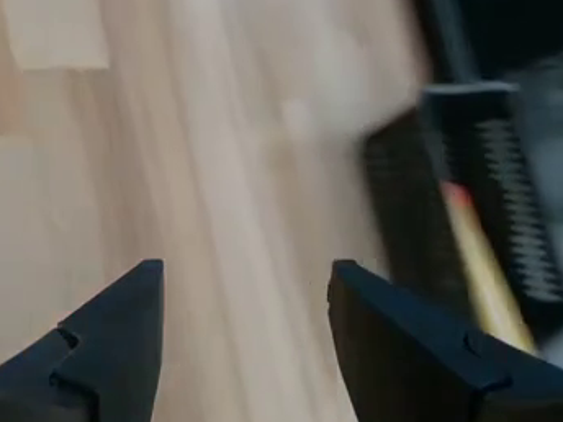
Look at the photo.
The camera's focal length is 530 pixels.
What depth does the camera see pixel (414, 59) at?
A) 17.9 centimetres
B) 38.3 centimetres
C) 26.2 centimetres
B) 38.3 centimetres
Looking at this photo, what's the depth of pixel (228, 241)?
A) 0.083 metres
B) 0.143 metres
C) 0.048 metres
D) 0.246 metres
D) 0.246 metres
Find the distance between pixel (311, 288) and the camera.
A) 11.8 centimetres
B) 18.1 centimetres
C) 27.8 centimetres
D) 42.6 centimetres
C) 27.8 centimetres
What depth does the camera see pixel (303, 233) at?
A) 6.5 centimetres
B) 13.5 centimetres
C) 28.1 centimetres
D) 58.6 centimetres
C) 28.1 centimetres
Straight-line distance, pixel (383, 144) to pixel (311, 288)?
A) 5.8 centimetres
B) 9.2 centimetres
B) 9.2 centimetres
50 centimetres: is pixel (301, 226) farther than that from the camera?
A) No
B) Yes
A) No
